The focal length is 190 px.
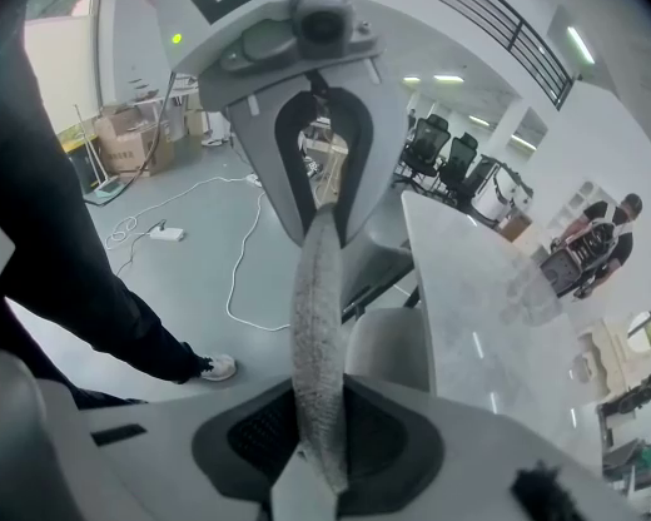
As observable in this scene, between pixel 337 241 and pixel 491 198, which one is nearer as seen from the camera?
pixel 337 241

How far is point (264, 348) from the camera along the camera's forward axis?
2.503 ft

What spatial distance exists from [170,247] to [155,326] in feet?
2.50

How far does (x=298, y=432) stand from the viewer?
0.07 metres

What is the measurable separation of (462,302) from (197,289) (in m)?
1.08

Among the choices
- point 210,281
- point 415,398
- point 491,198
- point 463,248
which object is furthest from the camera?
point 491,198

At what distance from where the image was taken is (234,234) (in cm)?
117.7

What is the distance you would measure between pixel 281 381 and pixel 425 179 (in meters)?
3.83

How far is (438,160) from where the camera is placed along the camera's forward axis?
8.397ft

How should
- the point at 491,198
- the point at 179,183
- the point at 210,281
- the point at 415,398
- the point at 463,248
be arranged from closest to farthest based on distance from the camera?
the point at 415,398 < the point at 463,248 < the point at 210,281 < the point at 179,183 < the point at 491,198

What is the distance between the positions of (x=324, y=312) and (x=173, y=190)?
197.0 centimetres

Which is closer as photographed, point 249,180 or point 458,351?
point 458,351

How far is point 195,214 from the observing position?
122.5 cm

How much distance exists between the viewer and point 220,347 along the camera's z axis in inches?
28.16

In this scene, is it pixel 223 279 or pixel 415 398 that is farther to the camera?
pixel 223 279

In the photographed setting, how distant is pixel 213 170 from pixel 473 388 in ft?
7.58

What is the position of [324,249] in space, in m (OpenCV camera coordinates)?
(0.000, -0.006, 0.109)

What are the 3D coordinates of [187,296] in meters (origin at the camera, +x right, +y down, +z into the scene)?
(-0.714, 0.170, 0.824)

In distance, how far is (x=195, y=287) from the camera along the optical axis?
86.9cm

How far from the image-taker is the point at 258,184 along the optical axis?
166.7cm

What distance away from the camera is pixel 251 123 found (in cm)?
9.1

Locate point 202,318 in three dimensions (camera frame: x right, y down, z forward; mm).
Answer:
(-594, 269, 775)

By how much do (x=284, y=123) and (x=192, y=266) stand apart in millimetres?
1131
